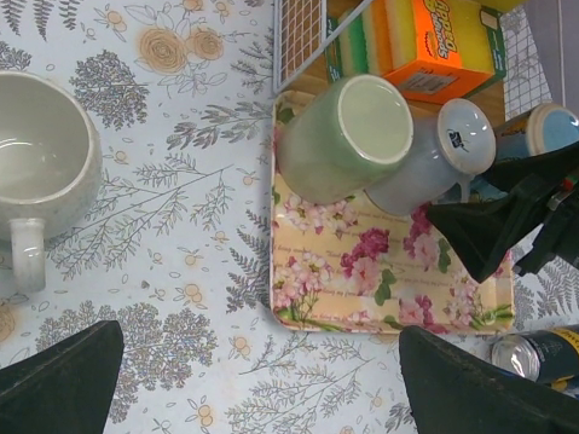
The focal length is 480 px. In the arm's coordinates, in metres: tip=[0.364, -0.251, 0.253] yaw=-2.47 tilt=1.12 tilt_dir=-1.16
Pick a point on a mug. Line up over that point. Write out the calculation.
Mug: pixel (16, 148)
Spot straight below the gripper: (121, 348)
Error right in the image ≈ -0.083 m
Error up in the image ≈ 0.139 m
Image right, in the arm's axes = (cos(yaw), sin(yaw)) = (cos(-2.47), sin(-2.47)) = (-0.783, -0.622)
Image up, in the arm's axes = (-sin(yaw), cos(yaw)) = (0.622, -0.783)
Move = error right · image right + error up · image up = -0.083 · (-0.783, -0.622) + 0.139 · (0.622, -0.783) = (0.151, -0.057) m
Target = tip + move = (0.364, -0.251) + (0.151, -0.057) = (0.515, -0.308) m
Distance to move = √(0.151² + (-0.057)²) = 0.161 m
Lined up before the move (within 0.02 m)? 0.161 ≥ 0.02, so no
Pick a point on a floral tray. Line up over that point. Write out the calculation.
Floral tray: pixel (354, 268)
Spot straight below the gripper: (121, 348)
Error right in the image ≈ 0.206 m
Error up in the image ≈ 0.075 m
Image right, in the arm's axes = (cos(yaw), sin(yaw)) = (cos(-2.47), sin(-2.47)) = (-0.783, -0.622)
Image up, in the arm's axes = (-sin(yaw), cos(yaw)) = (0.622, -0.783)
Move = error right · image right + error up · image up = 0.206 · (-0.783, -0.622) + 0.075 · (0.622, -0.783) = (-0.115, -0.187) m
Target = tip + move = (0.364, -0.251) + (-0.115, -0.187) = (0.249, -0.438) m
Distance to move = √((-0.115)² + (-0.187)²) = 0.220 m
Lined up before the move (within 0.02 m)? 0.220 ≥ 0.02, so no
